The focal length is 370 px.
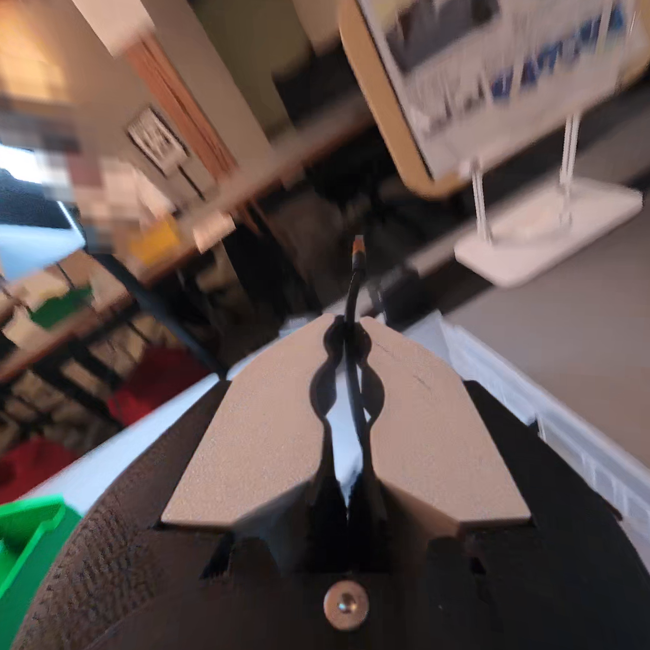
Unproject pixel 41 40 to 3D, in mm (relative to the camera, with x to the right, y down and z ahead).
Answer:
(-3262, -3277, 4839)

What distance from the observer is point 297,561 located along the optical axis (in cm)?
24.3

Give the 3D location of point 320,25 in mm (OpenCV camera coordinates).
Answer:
(-20, -3583, 4773)

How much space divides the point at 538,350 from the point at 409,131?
297 millimetres

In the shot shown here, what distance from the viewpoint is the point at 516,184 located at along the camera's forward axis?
206.5 cm

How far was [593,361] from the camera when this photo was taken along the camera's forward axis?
1.198 ft

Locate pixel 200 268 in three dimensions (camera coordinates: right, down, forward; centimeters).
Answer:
(-54.8, -24.0, 173.7)

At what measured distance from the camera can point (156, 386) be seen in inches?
74.69

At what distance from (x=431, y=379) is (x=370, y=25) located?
1.520 feet

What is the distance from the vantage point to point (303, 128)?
83.09 inches

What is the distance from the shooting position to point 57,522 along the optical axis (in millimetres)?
451

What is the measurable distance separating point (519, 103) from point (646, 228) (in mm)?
229

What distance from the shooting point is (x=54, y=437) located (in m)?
2.50

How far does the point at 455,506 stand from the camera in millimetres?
62

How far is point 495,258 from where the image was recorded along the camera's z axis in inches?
22.08

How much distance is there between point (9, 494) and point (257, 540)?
8.421 feet
